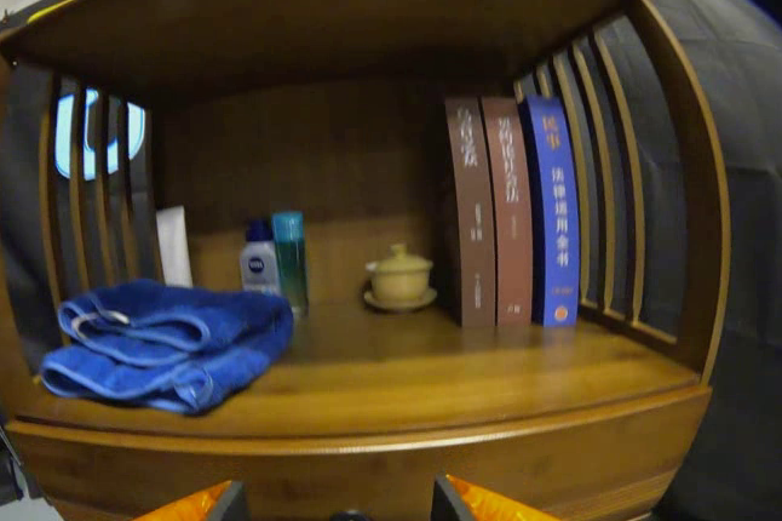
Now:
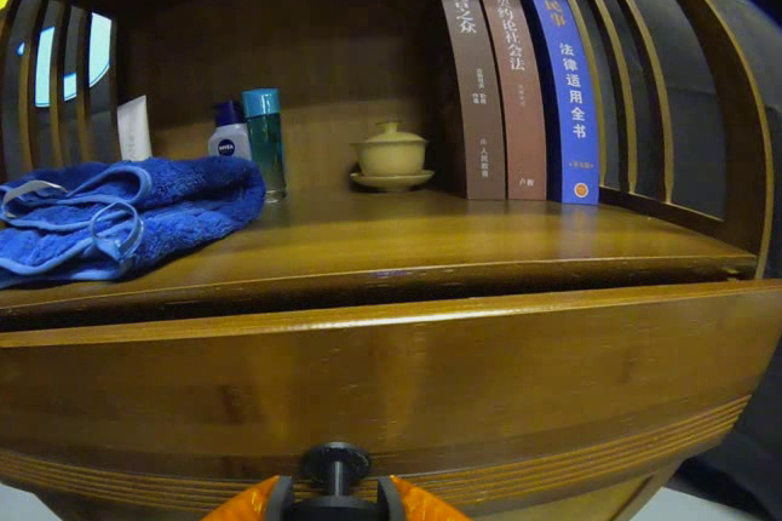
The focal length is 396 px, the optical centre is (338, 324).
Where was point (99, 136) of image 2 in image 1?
[141, 237]
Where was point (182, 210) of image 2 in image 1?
[232, 352]
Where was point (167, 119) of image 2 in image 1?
[202, 225]
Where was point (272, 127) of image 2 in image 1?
[297, 249]
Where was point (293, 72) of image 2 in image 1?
[314, 177]
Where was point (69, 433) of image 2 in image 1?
out of view
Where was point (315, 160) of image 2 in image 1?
[333, 272]
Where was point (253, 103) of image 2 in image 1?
[281, 228]
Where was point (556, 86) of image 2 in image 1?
[544, 215]
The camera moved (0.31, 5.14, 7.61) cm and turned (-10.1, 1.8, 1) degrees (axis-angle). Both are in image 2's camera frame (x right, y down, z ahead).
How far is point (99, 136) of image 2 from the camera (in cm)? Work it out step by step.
Match in image 1: (141, 237)
Lens distortion: too large to triangulate
Depth by eye ≈ 34.1 cm
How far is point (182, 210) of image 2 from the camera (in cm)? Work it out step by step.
Match in image 1: (232, 352)
Lens distortion: too large to triangulate
Depth by eye ≈ 20.9 cm
